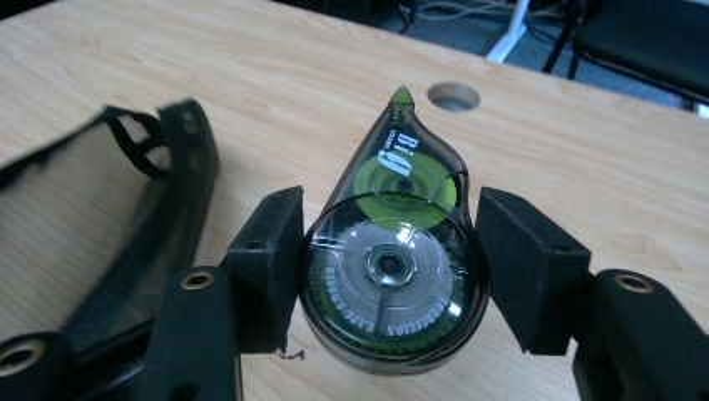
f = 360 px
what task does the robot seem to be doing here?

It seems to be grasping or holding a correction tape dispenser between its two jaws over a table.

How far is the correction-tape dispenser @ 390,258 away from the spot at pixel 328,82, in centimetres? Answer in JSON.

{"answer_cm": 31}

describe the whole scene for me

Two black gripper jaws are closed around a see-through dark and green correction tape dispenser above a light wood-grain table. A black strap-like item with mesh lies on the left, and the table has a round hole near its far edge. Beyond the table there's a bluish floor with cables, a white leg and part of a dark chair.

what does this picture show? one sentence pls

A close view of a black two-jaw gripper with a green and smoky-clear correction tape dispenser between its jaws, over a light wooden table.

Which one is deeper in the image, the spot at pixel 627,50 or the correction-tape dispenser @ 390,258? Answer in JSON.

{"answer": "spot at pixel 627,50"}

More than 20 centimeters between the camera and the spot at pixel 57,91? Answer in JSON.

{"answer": true}

